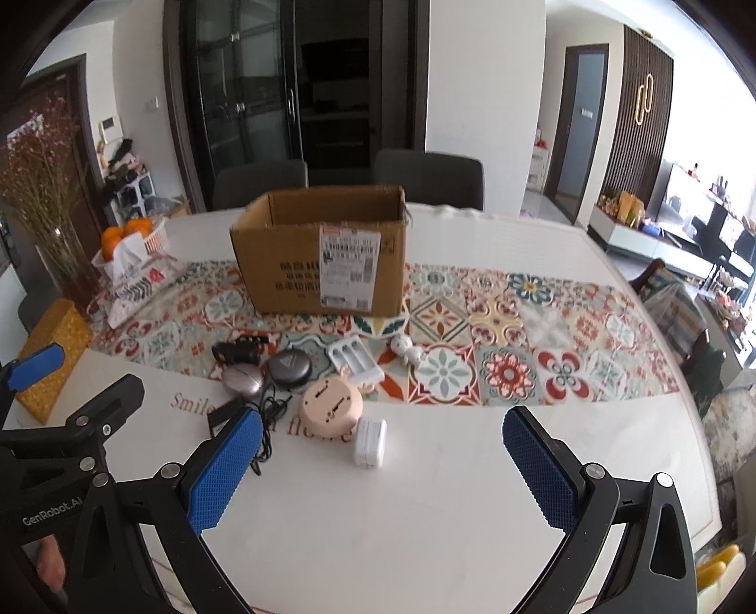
Could you check which is nearer to the camera, the cardboard box or the white adapter?
The white adapter
More than 2 inches wide: is that true of the white adapter? Write 1 for yes and 0 for no.
0
How far away does the white battery holder sit from the point where this was shot? Give it in inches. No need to be exact.
About 15 inches
